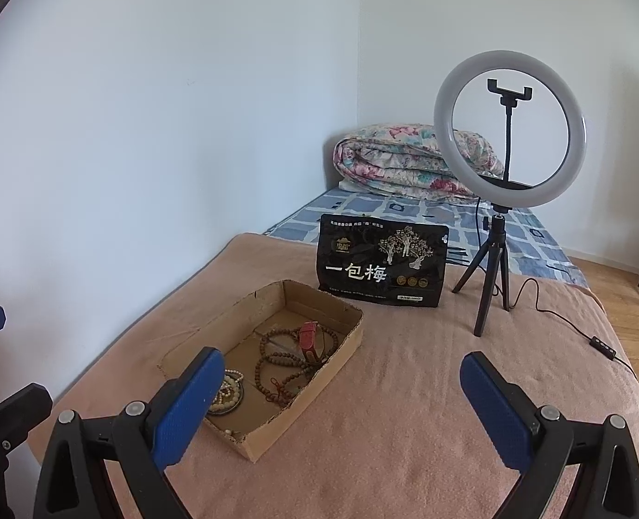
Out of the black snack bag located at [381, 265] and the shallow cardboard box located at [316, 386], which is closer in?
The shallow cardboard box.
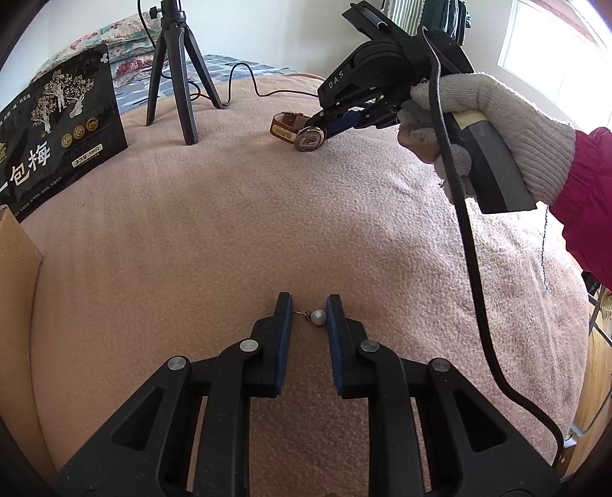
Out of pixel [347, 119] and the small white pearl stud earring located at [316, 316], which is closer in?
The small white pearl stud earring located at [316, 316].
